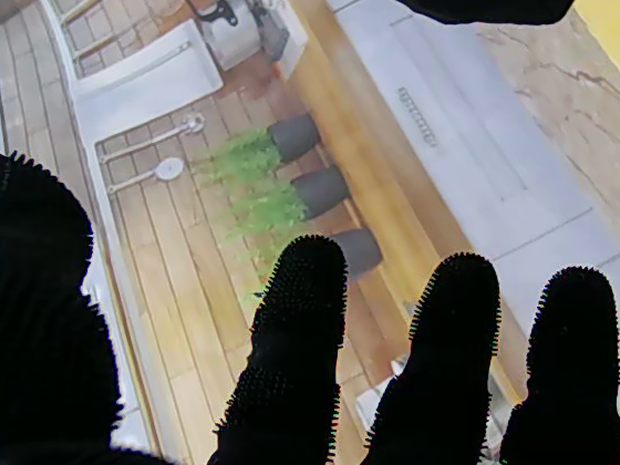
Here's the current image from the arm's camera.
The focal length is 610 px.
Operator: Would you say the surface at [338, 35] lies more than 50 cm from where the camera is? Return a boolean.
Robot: True
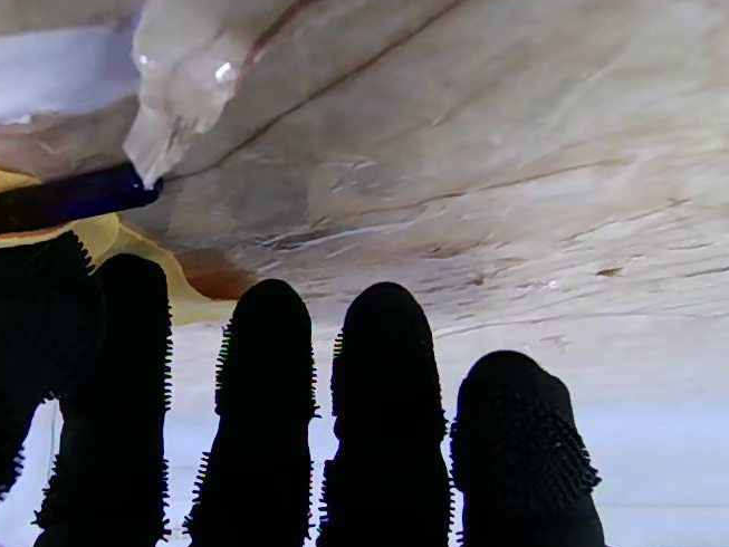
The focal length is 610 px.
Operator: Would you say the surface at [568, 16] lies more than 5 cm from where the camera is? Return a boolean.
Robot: True
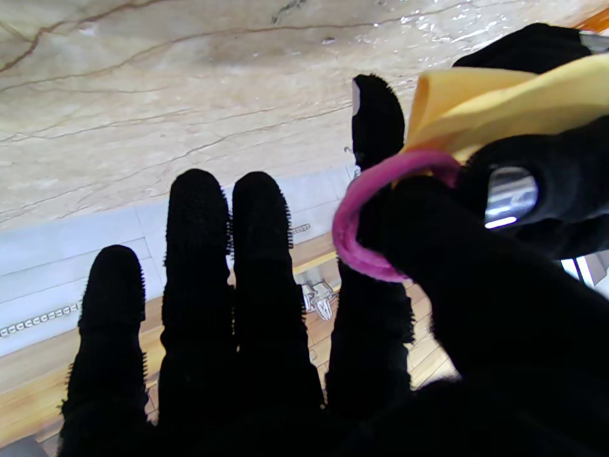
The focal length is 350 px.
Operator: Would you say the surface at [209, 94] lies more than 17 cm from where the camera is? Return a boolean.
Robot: True
